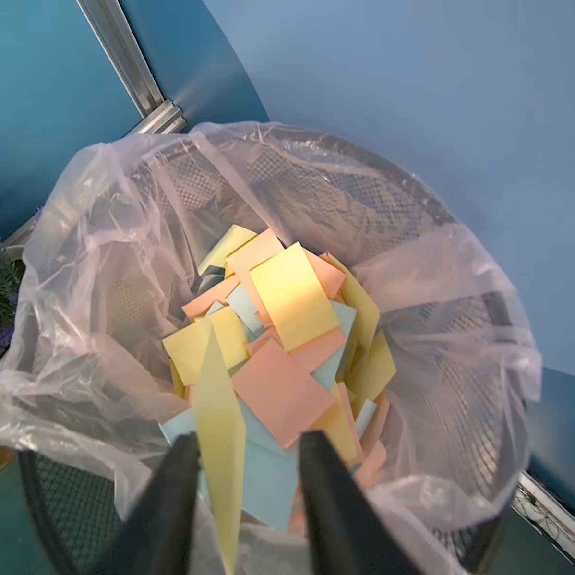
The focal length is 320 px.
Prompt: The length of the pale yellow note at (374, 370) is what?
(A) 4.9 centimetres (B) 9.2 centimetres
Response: (A)

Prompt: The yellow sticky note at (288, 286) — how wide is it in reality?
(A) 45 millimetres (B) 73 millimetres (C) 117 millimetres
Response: (A)

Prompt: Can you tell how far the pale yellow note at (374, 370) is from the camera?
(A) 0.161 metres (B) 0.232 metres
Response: (B)

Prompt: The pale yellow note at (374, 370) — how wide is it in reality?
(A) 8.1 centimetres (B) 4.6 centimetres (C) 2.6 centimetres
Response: (C)

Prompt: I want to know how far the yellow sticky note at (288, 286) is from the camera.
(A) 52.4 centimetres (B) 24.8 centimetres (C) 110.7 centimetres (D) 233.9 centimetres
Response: (B)

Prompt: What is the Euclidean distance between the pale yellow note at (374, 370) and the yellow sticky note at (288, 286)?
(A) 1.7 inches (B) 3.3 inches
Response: (B)

